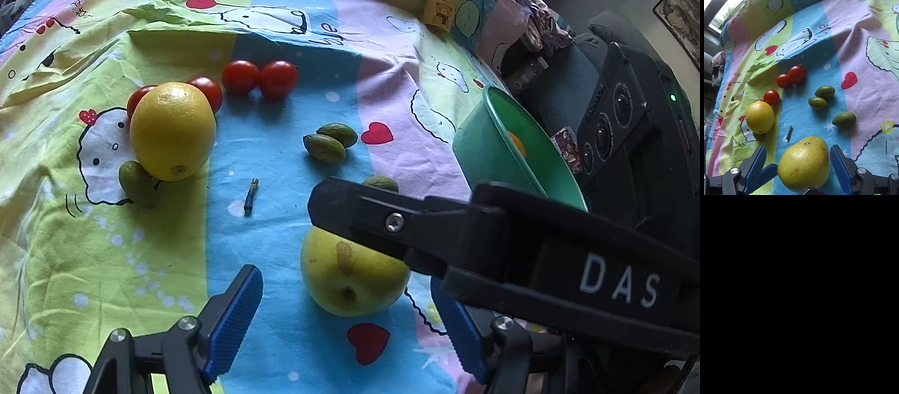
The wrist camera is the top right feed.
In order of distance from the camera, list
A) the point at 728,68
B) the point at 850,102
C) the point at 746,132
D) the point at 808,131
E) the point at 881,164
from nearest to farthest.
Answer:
the point at 881,164, the point at 850,102, the point at 808,131, the point at 746,132, the point at 728,68

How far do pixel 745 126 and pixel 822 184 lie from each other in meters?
0.192

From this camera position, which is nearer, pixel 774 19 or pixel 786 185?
pixel 786 185

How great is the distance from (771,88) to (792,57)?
80mm

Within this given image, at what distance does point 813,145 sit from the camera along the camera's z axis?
0.110m

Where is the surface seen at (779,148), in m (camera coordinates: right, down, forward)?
(-0.035, 0.080, 0.180)

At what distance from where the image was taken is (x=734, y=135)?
21.4cm

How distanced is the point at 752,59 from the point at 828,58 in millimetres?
323

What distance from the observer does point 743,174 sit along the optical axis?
63mm

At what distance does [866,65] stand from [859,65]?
0.039ft

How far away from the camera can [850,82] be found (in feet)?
0.506

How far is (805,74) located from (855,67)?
87mm

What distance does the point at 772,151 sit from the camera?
0.185 m

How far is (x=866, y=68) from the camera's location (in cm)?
13.7

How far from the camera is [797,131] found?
0.177m

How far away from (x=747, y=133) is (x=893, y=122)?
0.246 metres

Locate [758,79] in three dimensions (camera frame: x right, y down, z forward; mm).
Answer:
(-99, -44, 267)

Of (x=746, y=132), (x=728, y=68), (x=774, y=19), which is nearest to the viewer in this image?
(x=746, y=132)

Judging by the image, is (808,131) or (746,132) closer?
(808,131)

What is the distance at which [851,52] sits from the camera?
0.553 feet

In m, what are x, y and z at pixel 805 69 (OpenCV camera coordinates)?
(0.007, -0.052, 0.218)

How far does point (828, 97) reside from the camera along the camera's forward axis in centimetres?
16.4

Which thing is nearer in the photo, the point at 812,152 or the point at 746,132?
the point at 812,152
